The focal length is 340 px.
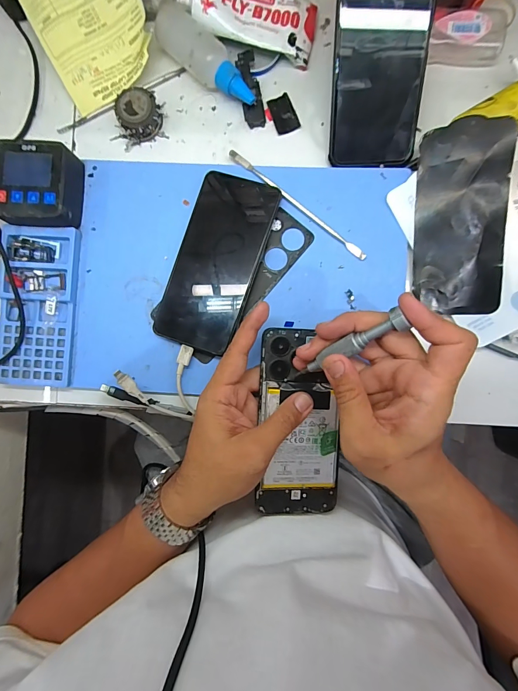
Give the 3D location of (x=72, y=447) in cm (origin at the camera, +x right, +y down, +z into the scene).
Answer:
(-60.4, 33.0, 108.5)

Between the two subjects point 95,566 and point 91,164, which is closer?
point 95,566

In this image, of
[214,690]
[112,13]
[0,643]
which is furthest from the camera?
[112,13]

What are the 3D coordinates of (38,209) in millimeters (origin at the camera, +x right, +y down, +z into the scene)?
(-196, -121, 298)

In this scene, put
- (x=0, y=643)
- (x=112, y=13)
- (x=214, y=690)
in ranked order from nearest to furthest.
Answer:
(x=214, y=690), (x=0, y=643), (x=112, y=13)

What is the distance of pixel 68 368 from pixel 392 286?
1.032 ft

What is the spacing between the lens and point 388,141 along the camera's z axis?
313mm

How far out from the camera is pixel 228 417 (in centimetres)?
26.5

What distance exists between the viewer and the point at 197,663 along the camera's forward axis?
20.2 cm

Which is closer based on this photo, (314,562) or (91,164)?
(314,562)

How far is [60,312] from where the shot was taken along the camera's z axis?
1.045ft

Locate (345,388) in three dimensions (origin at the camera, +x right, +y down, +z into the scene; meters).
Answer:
(0.063, 0.031, 0.244)

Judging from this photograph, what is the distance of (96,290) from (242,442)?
0.20m

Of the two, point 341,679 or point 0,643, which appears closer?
point 341,679

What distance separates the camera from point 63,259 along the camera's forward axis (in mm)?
321

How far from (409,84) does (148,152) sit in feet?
0.81

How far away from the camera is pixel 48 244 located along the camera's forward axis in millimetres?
318

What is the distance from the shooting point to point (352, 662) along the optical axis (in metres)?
0.20

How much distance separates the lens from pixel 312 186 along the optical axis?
0.32m

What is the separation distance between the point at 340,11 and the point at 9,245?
1.155 ft

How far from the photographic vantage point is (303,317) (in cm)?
31.7

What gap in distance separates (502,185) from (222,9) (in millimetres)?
300
